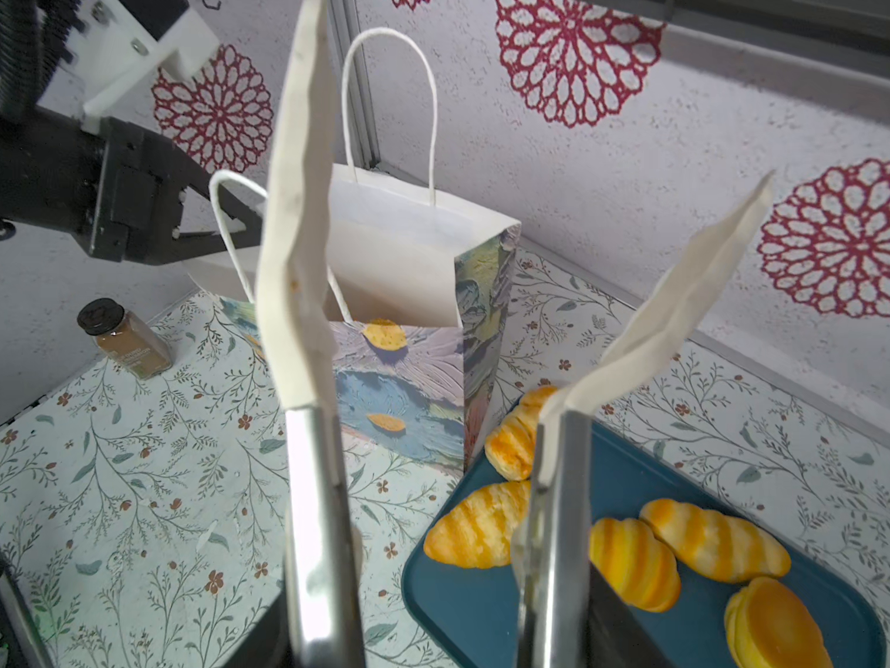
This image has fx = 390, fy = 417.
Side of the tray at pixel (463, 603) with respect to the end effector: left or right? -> Right.
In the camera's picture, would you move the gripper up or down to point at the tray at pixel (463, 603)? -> Down.
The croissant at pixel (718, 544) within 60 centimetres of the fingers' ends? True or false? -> True.
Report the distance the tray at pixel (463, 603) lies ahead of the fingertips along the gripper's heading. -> About 17.1 centimetres.
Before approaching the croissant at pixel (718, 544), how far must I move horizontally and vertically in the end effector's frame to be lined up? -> Right by 25.3 centimetres, down by 23.4 centimetres.
